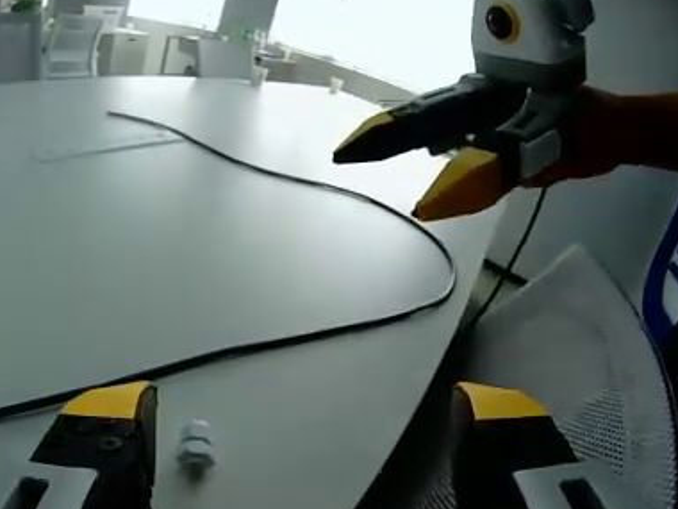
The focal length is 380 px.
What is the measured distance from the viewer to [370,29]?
2.516 metres

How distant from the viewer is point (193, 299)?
0.327 m

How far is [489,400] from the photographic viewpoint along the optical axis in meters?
0.100

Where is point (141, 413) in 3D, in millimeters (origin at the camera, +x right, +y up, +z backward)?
(-52, -45, -87)

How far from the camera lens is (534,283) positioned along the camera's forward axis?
387mm

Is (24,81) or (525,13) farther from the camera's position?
(24,81)

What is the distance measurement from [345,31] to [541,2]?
2.921 metres

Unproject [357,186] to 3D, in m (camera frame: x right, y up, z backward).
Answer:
(0.038, 0.132, -0.732)

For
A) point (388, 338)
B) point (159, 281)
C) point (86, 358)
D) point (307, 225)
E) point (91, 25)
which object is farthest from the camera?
point (91, 25)

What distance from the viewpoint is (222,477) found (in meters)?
0.200

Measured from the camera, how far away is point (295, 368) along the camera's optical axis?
0.302 m

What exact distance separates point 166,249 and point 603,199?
8.088 ft

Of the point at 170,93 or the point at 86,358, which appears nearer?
the point at 86,358

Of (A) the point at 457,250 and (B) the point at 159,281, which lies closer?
(B) the point at 159,281

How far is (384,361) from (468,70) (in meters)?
2.505

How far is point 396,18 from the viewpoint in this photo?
239.0 centimetres

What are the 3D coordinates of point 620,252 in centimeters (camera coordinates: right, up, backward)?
(183.7, -3.7, -196.3)

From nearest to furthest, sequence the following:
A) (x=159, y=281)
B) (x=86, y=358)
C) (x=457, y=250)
1. (x=86, y=358)
2. (x=159, y=281)
3. (x=457, y=250)

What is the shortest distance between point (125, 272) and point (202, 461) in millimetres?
204

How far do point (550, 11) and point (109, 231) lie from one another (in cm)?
44.8

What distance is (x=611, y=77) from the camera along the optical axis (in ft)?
5.615

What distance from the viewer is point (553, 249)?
7.314ft

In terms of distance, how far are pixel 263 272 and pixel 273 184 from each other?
251 mm
